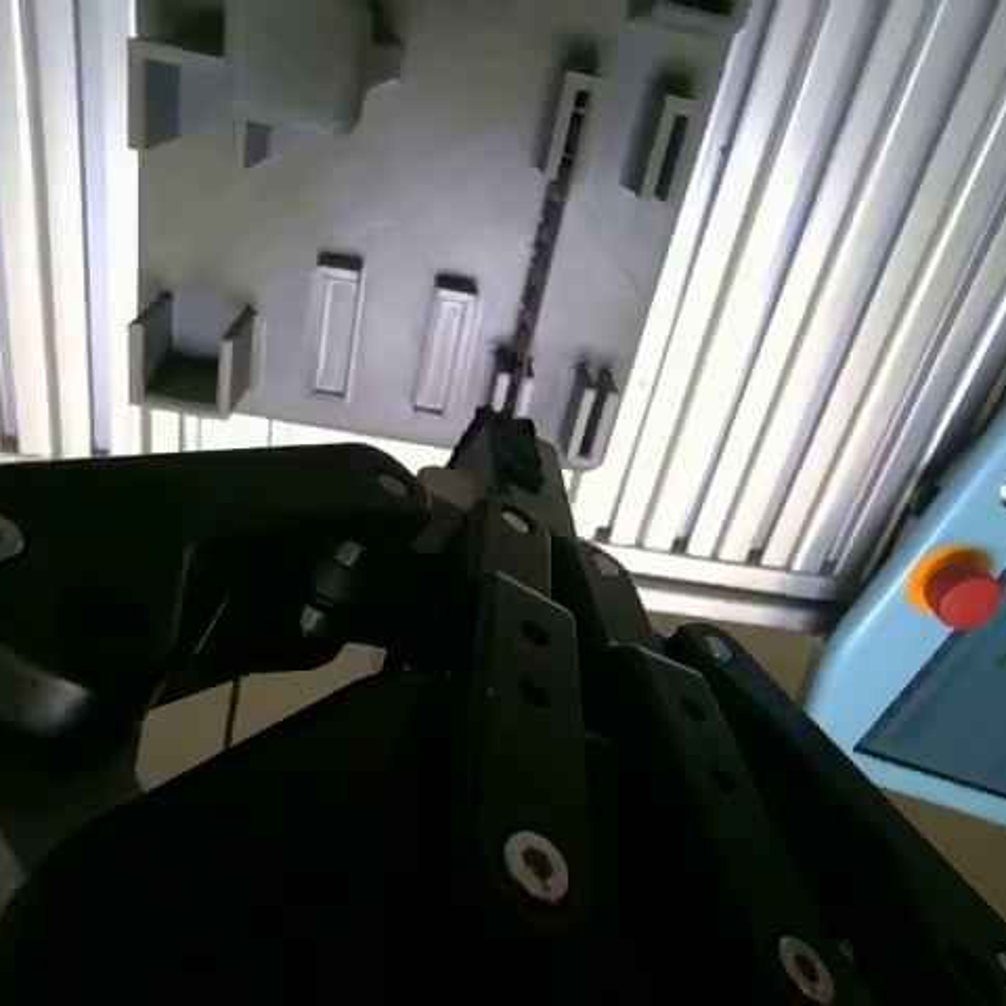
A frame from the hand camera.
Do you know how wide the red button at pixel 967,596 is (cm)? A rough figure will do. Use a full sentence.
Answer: From the image, the width of the red button at pixel 967,596 is estimated at 3cm.
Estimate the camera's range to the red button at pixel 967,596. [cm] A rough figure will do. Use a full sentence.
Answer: The red button at pixel 967,596 has a depth from the camera of 36cm.
